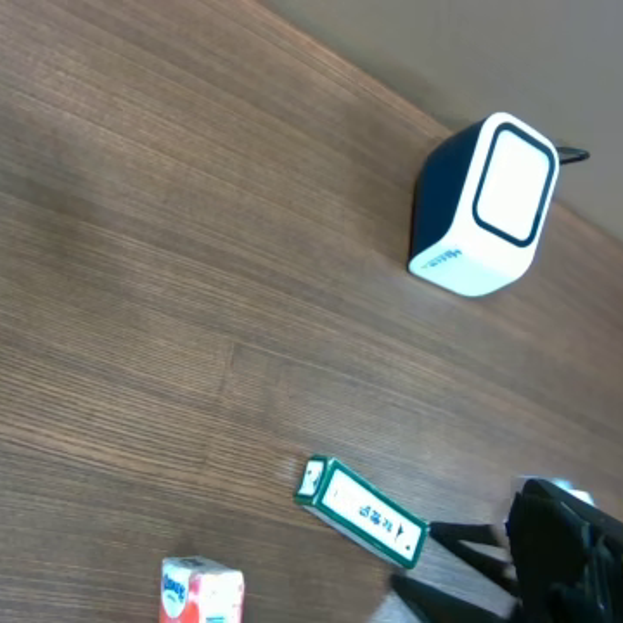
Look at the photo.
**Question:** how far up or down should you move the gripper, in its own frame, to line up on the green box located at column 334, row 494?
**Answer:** 7.6 inches down

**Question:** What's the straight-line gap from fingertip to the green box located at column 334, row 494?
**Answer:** 11.4 inches

